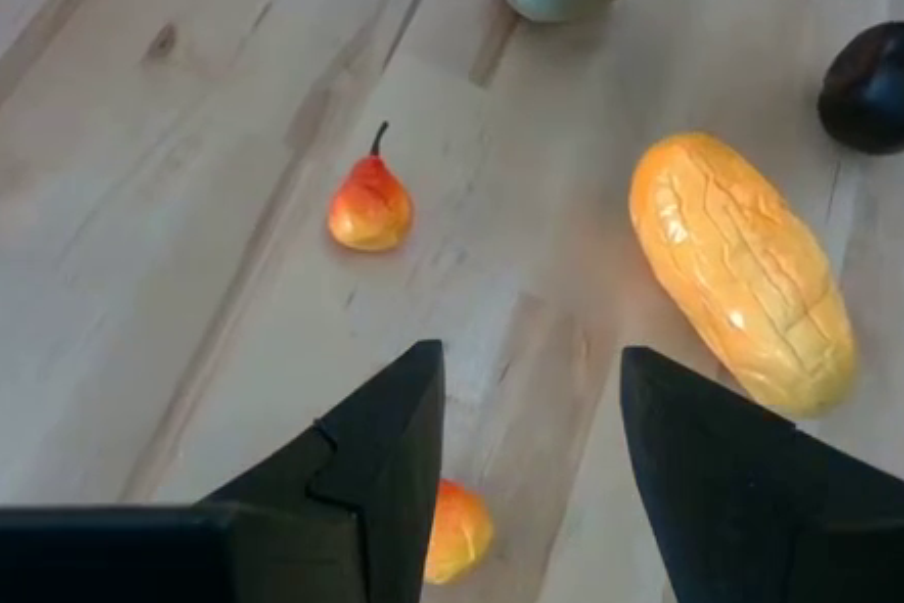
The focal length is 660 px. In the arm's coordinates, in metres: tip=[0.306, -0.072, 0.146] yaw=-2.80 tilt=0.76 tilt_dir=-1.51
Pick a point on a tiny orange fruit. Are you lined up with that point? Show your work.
Tiny orange fruit: at (453, 526)
Going straight down, the gripper lands at: (404, 450)
Gap right in the picture: about 0.012 m
Gap up in the picture: about -0.025 m
Picture right, in the arm's axes = (cos(yaw), sin(yaw)) = (cos(-2.80), sin(-2.80)) = (-0.942, -0.335)
Picture up, in the arm's axes = (-sin(yaw), cos(yaw)) = (0.335, -0.942)
Move = gap right * picture right + gap up * picture up = 0.012 * (-0.942, -0.335) + (-0.025) * (0.335, -0.942) = (-0.020, 0.020) m
Target = tip + move = (0.306, -0.072) + (-0.020, 0.020) = (0.286, -0.052) m
Distance to move = sqrt((-0.020)^2 + 0.020^2) = 0.028 m
Lined up (within 0.02 m)? 0.028 >= 0.02, so no
